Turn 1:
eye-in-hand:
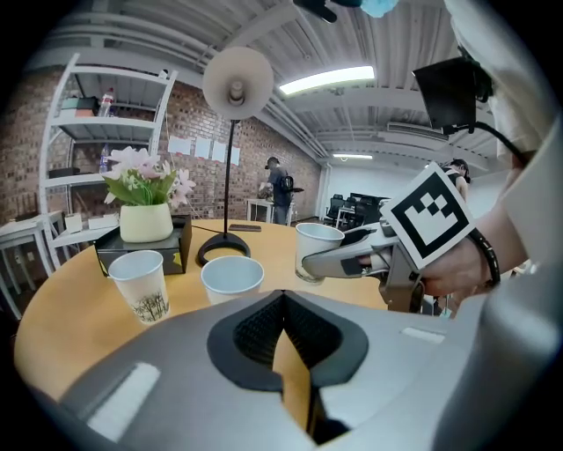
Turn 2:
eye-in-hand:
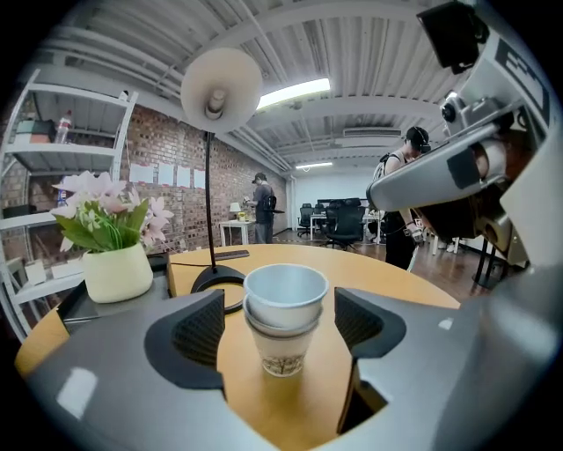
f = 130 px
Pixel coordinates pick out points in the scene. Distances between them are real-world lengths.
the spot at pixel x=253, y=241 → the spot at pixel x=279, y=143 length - 283.6 cm
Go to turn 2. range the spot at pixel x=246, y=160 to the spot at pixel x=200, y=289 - 329.9 cm
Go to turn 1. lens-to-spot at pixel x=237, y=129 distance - 187.1 cm
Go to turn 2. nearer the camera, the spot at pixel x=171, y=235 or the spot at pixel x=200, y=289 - the spot at pixel x=200, y=289
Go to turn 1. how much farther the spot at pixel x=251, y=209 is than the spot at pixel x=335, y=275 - 236.4 cm
